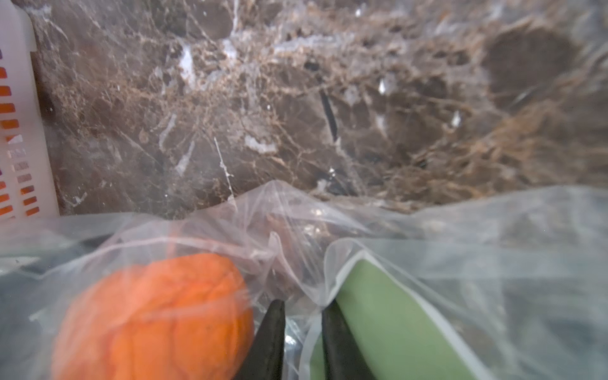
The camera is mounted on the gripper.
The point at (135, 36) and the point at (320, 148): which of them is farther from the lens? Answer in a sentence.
Of the point at (135, 36) and the point at (320, 148), the one sitting further away is the point at (135, 36).
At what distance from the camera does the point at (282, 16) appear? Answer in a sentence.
The camera sees the point at (282, 16) at a depth of 7.0 centimeters.
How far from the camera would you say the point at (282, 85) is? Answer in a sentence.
Along the camera's viewing axis, the point at (282, 85) is 7.7 centimeters out.
